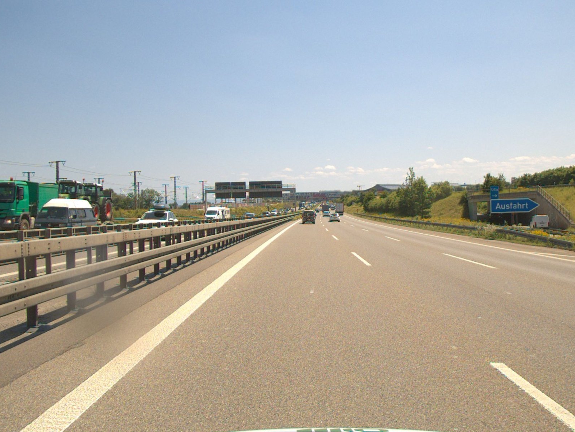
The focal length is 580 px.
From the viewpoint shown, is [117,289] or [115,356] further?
[117,289]

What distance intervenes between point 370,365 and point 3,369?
3629 millimetres

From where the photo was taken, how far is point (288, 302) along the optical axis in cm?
993

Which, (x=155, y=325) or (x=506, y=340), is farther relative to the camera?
(x=155, y=325)

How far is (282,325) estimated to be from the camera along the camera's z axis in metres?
7.86

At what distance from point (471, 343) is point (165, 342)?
11.9 feet

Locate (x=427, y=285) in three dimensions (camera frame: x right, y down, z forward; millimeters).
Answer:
(3016, 1432, 12400)

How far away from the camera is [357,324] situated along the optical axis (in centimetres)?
797

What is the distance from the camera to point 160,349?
649 cm

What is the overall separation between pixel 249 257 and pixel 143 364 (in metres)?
14.1

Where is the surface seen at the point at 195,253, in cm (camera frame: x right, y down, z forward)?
(-309, 120, 1973)

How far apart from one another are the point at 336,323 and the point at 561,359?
121 inches

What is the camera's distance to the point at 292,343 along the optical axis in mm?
6844

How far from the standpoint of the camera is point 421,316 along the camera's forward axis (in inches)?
339

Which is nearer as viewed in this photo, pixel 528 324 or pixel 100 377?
pixel 100 377

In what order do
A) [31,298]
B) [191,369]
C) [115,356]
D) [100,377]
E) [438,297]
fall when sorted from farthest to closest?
[438,297] → [31,298] → [115,356] → [191,369] → [100,377]

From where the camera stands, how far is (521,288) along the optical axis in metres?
11.9

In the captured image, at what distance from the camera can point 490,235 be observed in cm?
3833

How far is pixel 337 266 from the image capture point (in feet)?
55.5

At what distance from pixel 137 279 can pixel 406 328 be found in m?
7.79

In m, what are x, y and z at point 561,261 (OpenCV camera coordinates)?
(9.08, 1.45, 18.90)

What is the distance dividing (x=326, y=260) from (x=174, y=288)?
7762 millimetres

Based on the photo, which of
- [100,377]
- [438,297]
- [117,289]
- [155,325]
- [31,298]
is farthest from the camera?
[117,289]
